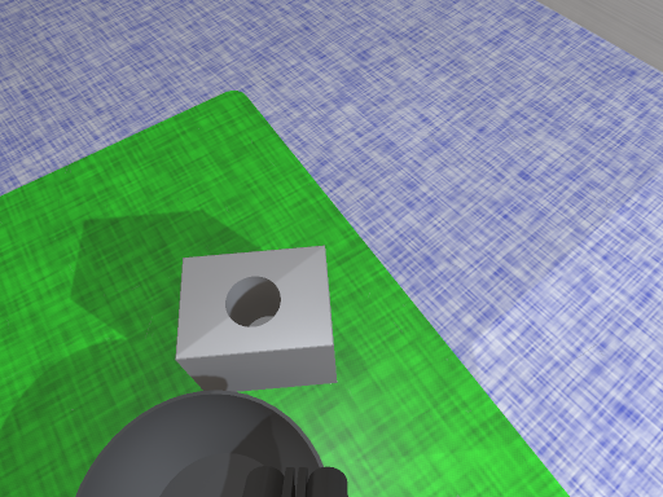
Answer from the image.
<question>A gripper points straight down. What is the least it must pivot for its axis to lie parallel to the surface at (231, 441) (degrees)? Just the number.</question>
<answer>45</answer>
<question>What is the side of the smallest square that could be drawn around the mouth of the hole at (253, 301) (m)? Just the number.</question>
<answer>0.030</answer>
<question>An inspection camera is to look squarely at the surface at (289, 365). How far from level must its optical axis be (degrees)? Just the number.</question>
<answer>0</answer>
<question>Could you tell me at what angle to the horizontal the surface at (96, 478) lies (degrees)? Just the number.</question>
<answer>81</answer>
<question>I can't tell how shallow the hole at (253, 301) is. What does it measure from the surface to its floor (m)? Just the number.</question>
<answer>0.057</answer>
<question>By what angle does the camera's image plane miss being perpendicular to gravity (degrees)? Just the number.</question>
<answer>30</answer>
